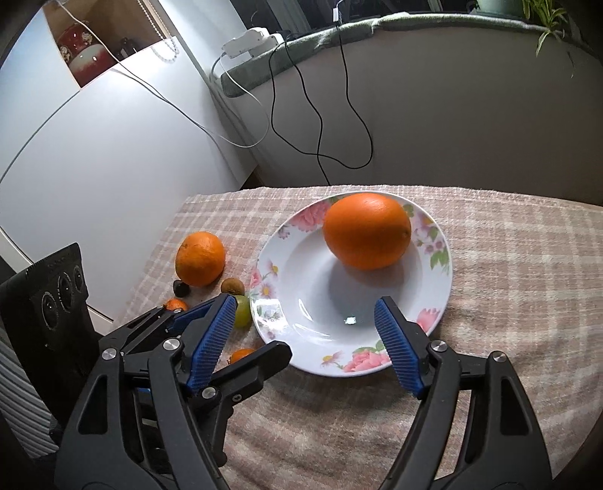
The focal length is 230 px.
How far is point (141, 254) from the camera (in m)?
0.43
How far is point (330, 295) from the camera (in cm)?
20.8
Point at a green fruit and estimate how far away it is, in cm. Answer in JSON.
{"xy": [244, 308], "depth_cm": 22.1}
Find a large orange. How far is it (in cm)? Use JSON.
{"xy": [367, 230], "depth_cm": 16.4}
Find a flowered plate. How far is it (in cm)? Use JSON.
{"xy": [312, 303], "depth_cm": 21.0}
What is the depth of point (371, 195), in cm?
17.8
